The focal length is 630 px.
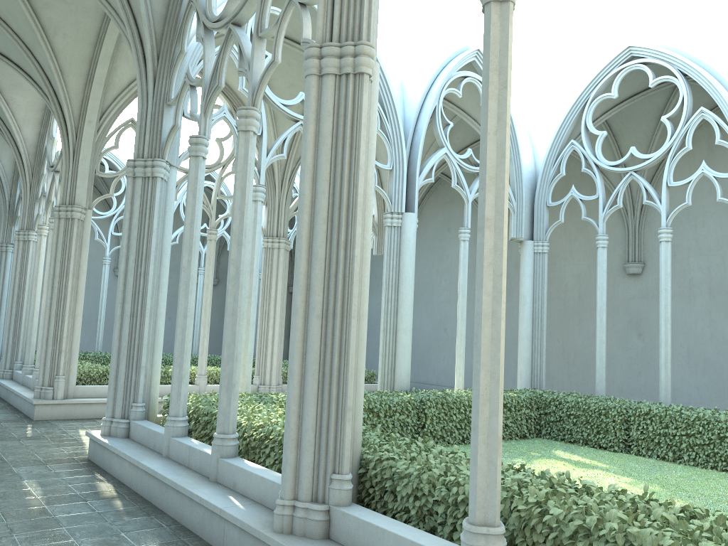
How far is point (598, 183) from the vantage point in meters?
12.7

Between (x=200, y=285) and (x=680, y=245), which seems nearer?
(x=680, y=245)

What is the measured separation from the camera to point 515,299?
19.4m

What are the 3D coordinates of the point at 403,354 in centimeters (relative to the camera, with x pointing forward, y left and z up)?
(1103, -69, -142)

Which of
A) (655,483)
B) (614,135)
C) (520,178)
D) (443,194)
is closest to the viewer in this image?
(655,483)

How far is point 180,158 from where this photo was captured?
899 cm

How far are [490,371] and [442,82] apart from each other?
9.58 m

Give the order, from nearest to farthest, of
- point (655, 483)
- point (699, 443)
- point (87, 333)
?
point (655, 483) → point (699, 443) → point (87, 333)

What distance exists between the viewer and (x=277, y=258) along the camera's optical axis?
14981 mm

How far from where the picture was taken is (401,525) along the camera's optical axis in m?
4.13

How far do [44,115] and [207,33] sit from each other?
9.91 metres

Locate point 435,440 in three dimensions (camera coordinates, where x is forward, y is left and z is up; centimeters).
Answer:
(1031, -117, -274)

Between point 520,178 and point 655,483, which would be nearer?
point 655,483

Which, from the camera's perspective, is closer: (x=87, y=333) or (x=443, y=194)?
(x=443, y=194)

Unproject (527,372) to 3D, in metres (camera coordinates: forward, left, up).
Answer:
(13.35, -3.47, -2.10)

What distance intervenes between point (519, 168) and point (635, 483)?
7.23 meters

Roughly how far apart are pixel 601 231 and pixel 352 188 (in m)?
9.14

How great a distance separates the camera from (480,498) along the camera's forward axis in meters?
3.46

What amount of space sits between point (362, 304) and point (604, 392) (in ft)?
29.0

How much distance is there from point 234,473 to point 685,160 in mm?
14214

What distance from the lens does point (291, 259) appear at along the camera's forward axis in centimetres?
3001

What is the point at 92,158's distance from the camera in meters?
12.6

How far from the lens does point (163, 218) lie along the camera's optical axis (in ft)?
28.6
